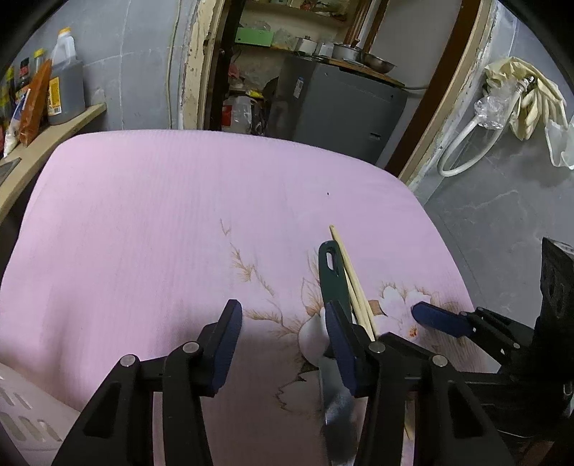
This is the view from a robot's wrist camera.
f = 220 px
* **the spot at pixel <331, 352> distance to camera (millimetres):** 131
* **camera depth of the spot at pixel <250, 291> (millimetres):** 146
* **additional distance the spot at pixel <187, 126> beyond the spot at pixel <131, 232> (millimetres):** 305
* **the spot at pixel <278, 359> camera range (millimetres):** 123
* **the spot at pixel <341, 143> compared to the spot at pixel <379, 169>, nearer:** spot at pixel <379, 169>
